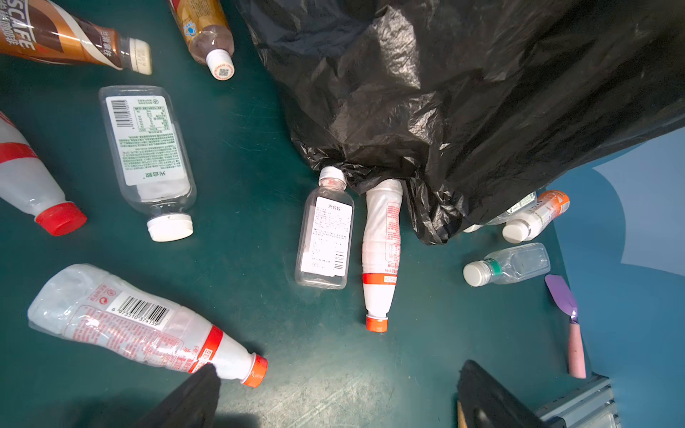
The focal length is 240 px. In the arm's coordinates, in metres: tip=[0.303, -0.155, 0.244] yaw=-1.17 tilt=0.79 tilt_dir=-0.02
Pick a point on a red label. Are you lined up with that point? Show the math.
Red label: pixel (210, 346)
Where the gripper would land if lowered vertically: (264, 317)
Gap right in the image ≈ -0.056 m
Gap up in the image ≈ -0.021 m
Image right, in the arm's axes = (cos(yaw), sin(yaw)) = (cos(-1.17), sin(-1.17)) = (0.390, -0.921)
Image up, in the arm's axes = (-sin(yaw), cos(yaw)) = (0.921, 0.390)
Move = gap right × image right + gap up × image up = -0.056 × (0.390, -0.921) + (-0.021) × (0.921, 0.390) = (-0.041, 0.043) m
Target = tip + move = (0.303, -0.155) + (-0.041, 0.043) = (0.262, -0.112) m
Distance to move = √((-0.041)² + 0.043²) = 0.059 m
Lined up (within 0.02 m)? 0.059 ≥ 0.02, so no
